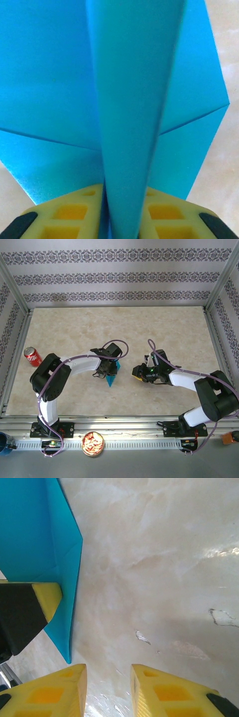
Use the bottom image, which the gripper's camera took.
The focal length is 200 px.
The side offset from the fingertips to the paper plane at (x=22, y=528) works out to 7 centimeters to the left.
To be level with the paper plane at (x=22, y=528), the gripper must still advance 10 centimeters.
